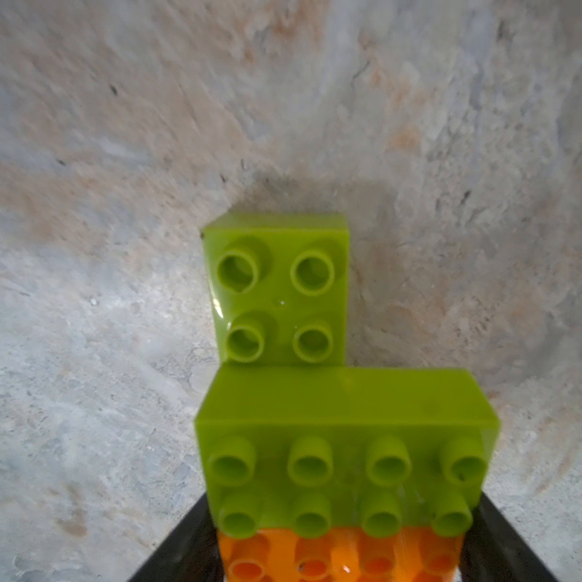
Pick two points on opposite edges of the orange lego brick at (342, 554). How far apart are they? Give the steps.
Actual size: about 5.5 cm
Opposite edges: (221, 554), (459, 554)
Size in pixels = 459 - 221 = 238 px
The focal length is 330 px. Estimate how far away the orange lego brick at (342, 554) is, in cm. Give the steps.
Depth = focal length * actual size / size in pixels = 330 * 5.5 / 238 = 7.6 cm
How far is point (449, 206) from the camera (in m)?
0.08
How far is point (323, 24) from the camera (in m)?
0.07
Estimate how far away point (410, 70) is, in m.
0.07
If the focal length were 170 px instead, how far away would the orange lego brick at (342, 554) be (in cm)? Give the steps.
Depth = focal length * actual size / size in pixels = 170 * 5.5 / 238 = 3.9 cm
